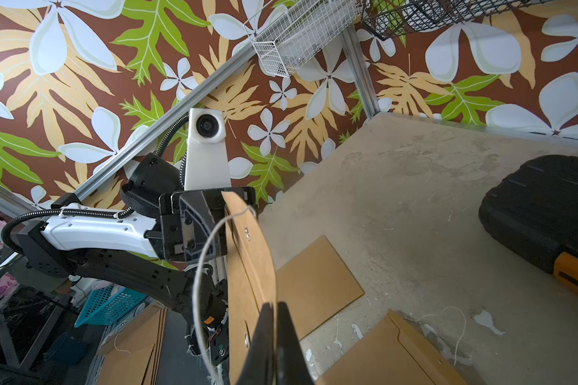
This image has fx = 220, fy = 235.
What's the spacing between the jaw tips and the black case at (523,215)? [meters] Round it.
0.41 meters
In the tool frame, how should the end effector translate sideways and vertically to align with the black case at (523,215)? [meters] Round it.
0.35 meters to the right; 0.07 meters down
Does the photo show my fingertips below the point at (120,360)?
no
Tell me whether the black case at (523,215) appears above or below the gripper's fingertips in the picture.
above
